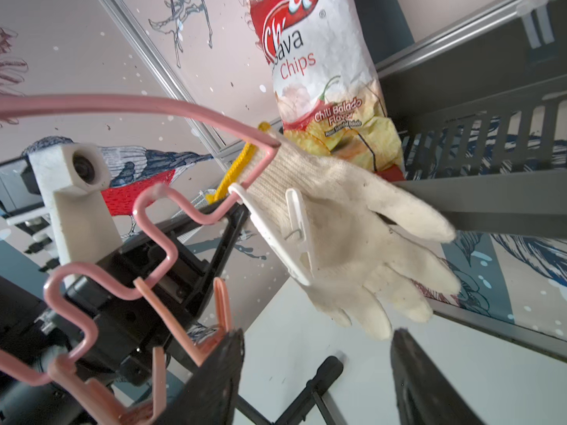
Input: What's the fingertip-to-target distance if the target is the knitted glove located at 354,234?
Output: roughly 11.4 cm
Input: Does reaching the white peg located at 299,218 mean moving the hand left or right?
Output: From what I can see, left.
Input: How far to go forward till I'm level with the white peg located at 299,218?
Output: Something like 9.0 cm.
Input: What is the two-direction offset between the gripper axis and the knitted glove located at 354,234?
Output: It's 3.0 cm to the right and 3.2 cm down in the gripper's frame.
